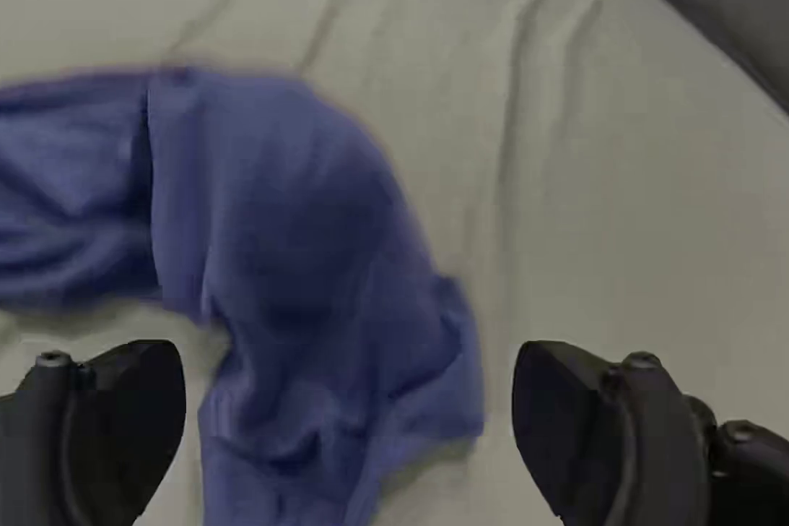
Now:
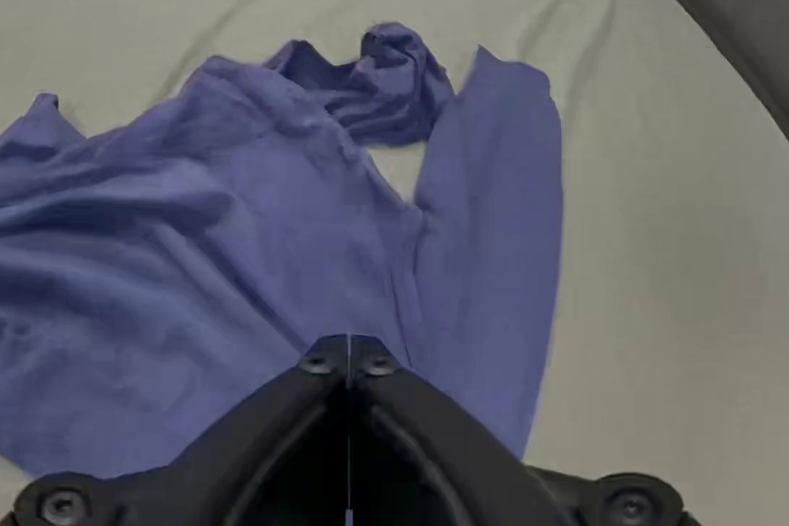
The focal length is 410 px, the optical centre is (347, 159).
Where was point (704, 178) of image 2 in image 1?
[706, 135]
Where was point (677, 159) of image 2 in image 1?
[678, 119]
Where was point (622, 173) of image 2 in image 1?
[631, 127]
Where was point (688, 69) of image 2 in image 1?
[672, 49]
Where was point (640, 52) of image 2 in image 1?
[626, 34]
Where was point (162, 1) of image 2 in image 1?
out of view
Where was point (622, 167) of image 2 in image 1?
[630, 122]
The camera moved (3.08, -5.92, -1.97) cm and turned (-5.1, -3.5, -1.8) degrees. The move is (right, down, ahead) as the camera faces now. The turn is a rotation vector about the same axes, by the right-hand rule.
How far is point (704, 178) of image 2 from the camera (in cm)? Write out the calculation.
In image 1: (706, 135)
Lens distortion: too large to triangulate
Estimated depth ≈ 31.4 cm
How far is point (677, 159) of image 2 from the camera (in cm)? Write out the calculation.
In image 1: (678, 119)
Lens distortion: too large to triangulate
Estimated depth ≈ 32.8 cm
